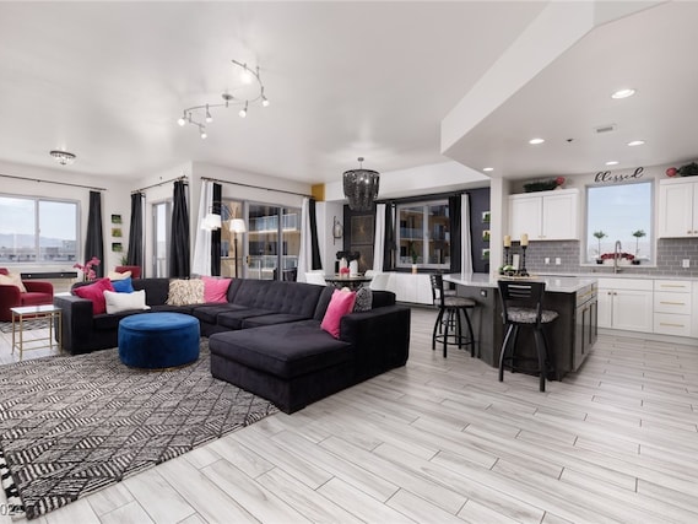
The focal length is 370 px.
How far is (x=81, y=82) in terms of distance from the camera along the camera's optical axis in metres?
3.69

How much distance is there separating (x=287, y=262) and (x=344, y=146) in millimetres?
3727

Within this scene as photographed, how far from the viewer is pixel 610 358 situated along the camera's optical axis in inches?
170

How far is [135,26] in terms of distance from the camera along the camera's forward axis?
109 inches

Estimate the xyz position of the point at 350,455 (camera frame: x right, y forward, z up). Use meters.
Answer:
(0.01, 2.17, -1.14)

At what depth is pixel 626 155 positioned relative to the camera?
490cm

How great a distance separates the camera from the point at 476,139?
4.17 metres

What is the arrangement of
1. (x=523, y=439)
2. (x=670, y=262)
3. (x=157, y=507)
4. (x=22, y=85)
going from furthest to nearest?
1. (x=670, y=262)
2. (x=22, y=85)
3. (x=523, y=439)
4. (x=157, y=507)

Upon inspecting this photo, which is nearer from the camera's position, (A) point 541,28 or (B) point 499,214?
(A) point 541,28

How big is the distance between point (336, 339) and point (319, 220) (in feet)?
20.3

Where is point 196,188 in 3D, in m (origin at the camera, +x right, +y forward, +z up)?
(-2.85, 6.87, 1.38)

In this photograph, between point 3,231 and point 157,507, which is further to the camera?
point 3,231

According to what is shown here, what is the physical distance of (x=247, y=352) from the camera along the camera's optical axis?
300cm

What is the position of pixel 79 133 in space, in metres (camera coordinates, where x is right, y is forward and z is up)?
(-3.88, 5.26, 1.85)

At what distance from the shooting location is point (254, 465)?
2.06m

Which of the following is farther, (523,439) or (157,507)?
(523,439)

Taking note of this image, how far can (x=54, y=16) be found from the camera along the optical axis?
268 centimetres

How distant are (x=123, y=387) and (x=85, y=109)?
11.1 feet

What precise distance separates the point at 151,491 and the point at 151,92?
12.4 feet

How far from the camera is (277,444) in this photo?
90.0 inches

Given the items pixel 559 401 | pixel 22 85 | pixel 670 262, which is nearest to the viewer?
pixel 559 401

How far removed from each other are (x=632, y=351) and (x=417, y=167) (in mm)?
4596

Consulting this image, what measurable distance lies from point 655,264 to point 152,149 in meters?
8.06
